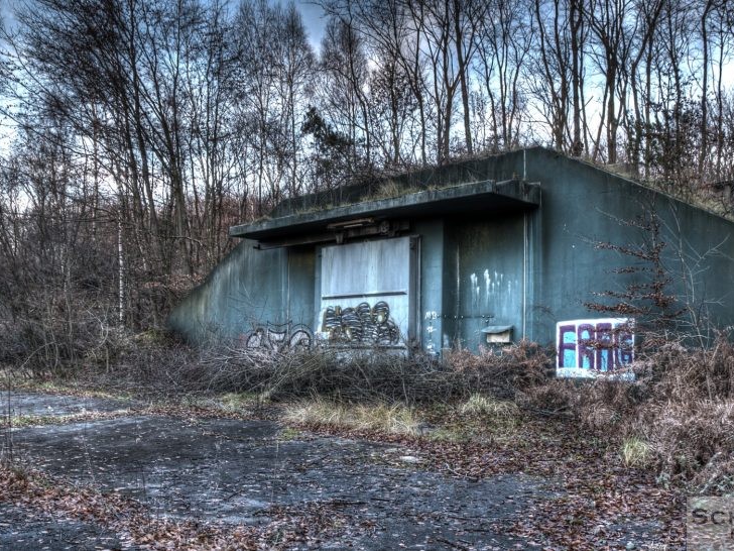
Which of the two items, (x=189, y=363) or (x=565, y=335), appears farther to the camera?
(x=189, y=363)

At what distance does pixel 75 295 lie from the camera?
59.0 feet

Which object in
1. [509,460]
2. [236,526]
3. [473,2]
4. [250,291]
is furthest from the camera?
[473,2]

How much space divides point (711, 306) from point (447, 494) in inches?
240

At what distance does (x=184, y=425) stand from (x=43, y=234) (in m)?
12.0

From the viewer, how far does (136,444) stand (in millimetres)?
7490

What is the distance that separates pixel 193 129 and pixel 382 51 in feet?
20.8

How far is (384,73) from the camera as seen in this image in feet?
66.6

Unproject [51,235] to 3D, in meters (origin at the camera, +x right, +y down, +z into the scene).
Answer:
(-8.88, -1.13, 19.39)

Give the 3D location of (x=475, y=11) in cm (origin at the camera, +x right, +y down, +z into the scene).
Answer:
(327, -794, 1993)

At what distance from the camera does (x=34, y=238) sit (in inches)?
756

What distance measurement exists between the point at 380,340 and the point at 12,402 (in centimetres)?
659

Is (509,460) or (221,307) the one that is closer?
(509,460)

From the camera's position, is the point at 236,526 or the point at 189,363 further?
the point at 189,363

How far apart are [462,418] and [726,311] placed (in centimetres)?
405

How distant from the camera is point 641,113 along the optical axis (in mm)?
18022

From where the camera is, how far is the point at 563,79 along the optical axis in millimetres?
19269

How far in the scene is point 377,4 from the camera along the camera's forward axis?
67.5ft

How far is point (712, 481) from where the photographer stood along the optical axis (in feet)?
16.0

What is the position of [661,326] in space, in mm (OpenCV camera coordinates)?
(4210, 727, 9301)

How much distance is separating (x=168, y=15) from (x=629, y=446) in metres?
18.8

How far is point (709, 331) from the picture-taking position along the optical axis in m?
8.99

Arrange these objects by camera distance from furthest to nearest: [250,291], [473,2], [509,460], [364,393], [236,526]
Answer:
[473,2] → [250,291] → [364,393] → [509,460] → [236,526]
